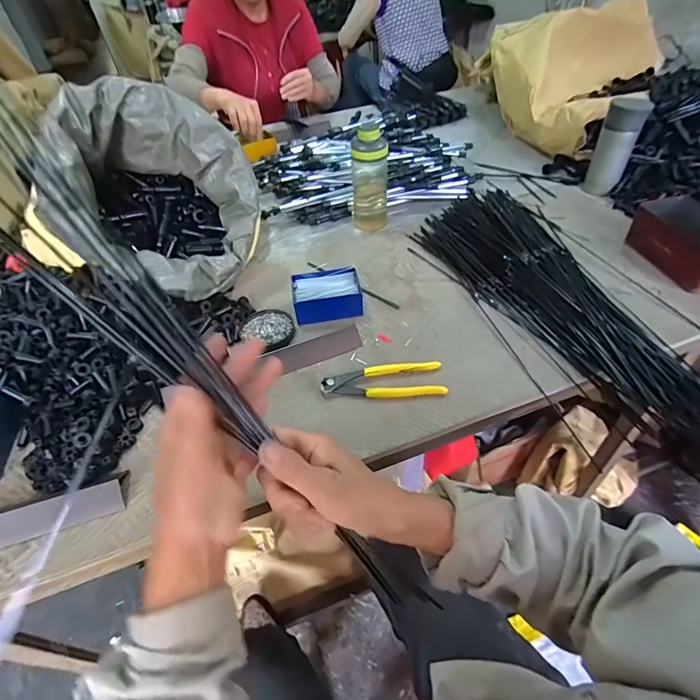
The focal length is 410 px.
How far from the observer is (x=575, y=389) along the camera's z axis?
0.529m

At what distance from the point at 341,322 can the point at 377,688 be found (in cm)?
89.9

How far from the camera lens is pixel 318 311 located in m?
0.648

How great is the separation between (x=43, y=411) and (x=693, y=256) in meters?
0.980

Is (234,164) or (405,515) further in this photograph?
(234,164)

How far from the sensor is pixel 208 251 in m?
0.736

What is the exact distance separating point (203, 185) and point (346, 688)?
3.747ft

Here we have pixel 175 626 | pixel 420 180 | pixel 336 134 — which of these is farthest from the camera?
pixel 336 134

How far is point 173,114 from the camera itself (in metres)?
0.655

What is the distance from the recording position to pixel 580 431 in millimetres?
1071

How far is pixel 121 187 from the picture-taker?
2.487 feet

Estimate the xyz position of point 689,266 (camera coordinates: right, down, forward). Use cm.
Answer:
(55.7, -13.8, 66.8)

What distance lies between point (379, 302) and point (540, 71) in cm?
108.3

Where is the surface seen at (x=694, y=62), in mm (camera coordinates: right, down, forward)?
(1639, -1366, 1932)

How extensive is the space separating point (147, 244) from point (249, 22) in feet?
3.778

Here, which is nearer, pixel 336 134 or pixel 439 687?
pixel 439 687

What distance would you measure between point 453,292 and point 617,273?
284 mm

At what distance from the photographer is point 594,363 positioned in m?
0.543

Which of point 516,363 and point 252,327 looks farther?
point 252,327

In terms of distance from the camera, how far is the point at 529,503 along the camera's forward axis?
0.338 meters

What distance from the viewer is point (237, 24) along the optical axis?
4.460 feet

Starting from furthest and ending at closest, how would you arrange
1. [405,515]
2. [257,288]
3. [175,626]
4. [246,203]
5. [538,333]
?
[257,288], [246,203], [538,333], [405,515], [175,626]

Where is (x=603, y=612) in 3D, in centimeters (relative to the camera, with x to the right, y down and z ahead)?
(17.4, 18.0, 27.9)
